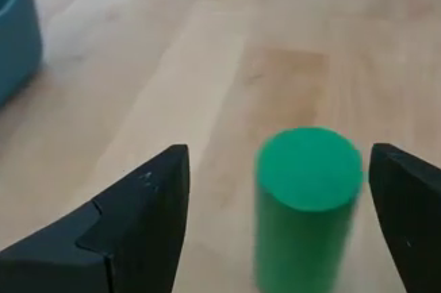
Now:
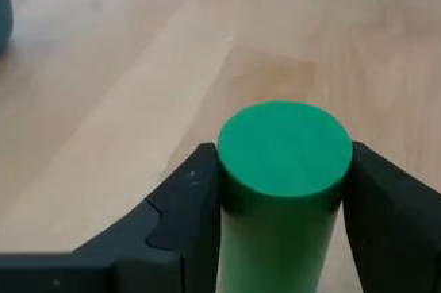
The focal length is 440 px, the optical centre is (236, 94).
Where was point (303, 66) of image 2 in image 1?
[313, 58]
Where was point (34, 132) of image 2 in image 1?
[76, 144]
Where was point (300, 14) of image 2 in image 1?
[306, 7]
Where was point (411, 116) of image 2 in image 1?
[418, 97]
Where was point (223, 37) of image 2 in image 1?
[236, 37]
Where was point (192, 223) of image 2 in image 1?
on the gripper
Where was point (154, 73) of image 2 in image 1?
[177, 78]
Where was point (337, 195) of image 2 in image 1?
on the gripper
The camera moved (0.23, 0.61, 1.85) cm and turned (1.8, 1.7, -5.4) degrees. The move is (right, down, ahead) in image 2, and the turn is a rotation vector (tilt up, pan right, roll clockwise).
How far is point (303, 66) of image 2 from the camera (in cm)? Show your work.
Same point in image 1: (313, 58)
Lens distortion: small
Without the rotation = (313, 58) rotated by (-1.8, -1.7, 5.4) degrees = (302, 79)
Shift in y = 79 - 66 = 13 px
Pixels from centre = 79 - 94 = -15 px
Depth = (focal length * move down - pixels from centre * move ahead) / shift = (440 * 0.61 - (-15) * 1.85) / 13 = (268.4 - (-27.75)) / 13 = 296.15 / 13 = 22.8 cm
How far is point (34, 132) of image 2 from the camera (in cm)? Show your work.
Same point in image 1: (76, 144)
Lens distortion: small
Without the rotation = (76, 144) rotated by (-1.8, -1.7, 5.4) degrees = (56, 143)
Shift in x = 56 - 34 = 22 px
Pixels from centre = 56 - 236 = -180 px
Depth = (focal length * move right - pixels from centre * move ahead) / shift = (440 * 0.23 - (-180) * 1.85) / 22 = (101.2 - (-333)) / 22 = 434.2 / 22 = 19.7 cm
